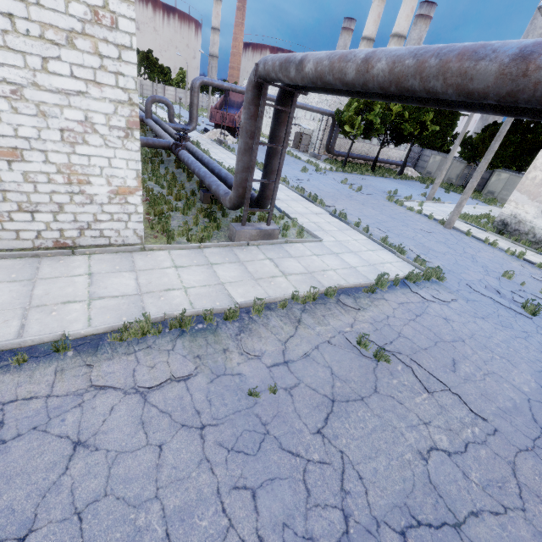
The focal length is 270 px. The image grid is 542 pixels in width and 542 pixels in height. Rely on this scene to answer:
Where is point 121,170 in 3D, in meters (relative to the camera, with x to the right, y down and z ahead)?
(-3.85, -2.58, 6.98)

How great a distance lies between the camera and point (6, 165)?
5.91 meters

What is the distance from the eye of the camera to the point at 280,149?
8.88 metres

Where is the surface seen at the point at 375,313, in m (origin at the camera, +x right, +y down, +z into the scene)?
(2.92, 1.20, 7.57)

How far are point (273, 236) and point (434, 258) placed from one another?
302 inches

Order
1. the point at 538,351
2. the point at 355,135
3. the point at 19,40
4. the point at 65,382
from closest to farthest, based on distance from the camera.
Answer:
1. the point at 65,382
2. the point at 19,40
3. the point at 538,351
4. the point at 355,135

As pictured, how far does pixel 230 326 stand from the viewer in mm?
6008

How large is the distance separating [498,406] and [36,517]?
7.73 meters

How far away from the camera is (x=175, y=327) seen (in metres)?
5.52

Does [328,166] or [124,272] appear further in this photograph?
[328,166]

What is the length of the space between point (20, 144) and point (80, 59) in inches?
87.0

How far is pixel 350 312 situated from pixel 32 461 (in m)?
6.60

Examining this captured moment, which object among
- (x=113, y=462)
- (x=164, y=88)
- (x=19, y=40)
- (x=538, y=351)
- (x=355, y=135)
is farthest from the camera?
(x=164, y=88)

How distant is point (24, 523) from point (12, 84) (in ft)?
23.8

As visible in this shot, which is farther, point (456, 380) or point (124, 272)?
point (124, 272)

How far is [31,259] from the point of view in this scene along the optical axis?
657 centimetres

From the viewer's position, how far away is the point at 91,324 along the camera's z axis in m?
5.27

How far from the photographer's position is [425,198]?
25.5 metres

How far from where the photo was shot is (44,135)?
5941 millimetres

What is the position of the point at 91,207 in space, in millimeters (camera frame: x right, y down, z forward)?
(-4716, -1653, 7102)

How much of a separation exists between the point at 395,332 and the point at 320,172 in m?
22.0

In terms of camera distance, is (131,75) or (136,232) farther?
(136,232)

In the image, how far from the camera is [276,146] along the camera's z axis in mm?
8422
